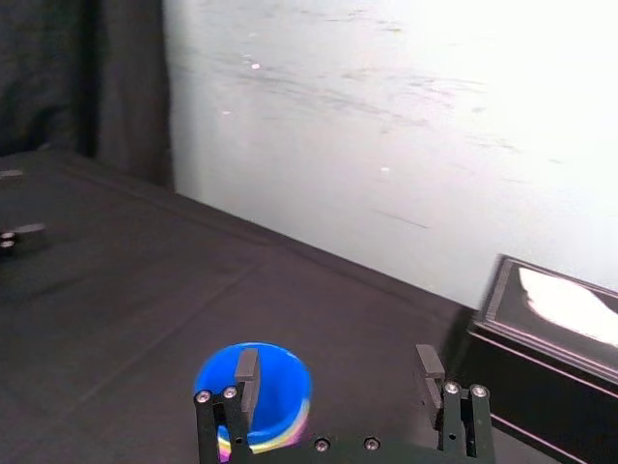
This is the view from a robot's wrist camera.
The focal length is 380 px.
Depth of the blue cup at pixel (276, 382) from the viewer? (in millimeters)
It's roughly 253 mm from the lens.
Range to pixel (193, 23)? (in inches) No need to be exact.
Looks like 32 in.
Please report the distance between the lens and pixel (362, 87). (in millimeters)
The camera is 673 mm from pixel (362, 87).
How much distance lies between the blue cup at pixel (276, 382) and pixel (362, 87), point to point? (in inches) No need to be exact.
It's about 22 in.
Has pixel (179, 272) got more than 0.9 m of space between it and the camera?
no
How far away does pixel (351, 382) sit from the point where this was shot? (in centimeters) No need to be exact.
The depth is 35 cm.
